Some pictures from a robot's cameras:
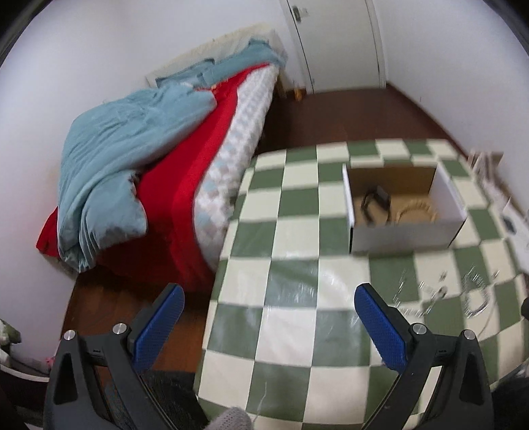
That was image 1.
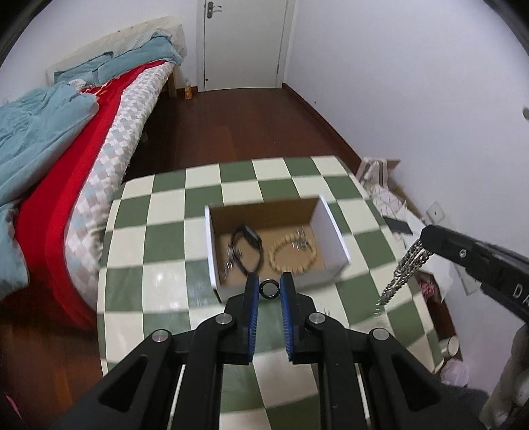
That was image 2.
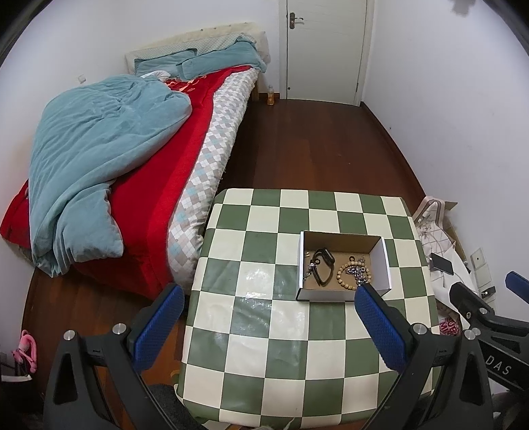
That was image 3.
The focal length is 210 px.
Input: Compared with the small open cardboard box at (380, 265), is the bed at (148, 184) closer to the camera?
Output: nope
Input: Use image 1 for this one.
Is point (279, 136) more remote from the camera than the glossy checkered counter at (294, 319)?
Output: yep
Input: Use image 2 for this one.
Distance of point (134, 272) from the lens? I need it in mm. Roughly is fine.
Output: 283
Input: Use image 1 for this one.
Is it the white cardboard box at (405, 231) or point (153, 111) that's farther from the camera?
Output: point (153, 111)
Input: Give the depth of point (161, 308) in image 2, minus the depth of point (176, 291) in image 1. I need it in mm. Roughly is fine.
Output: 159
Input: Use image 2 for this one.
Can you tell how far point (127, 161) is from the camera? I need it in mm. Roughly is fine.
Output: 517
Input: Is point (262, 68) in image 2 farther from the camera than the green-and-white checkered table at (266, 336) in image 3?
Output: yep
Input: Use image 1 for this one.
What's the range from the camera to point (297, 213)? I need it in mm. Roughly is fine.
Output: 370
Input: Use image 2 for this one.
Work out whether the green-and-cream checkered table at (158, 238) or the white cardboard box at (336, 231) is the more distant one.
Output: green-and-cream checkered table
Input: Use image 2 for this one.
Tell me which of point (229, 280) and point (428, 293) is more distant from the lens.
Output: point (428, 293)
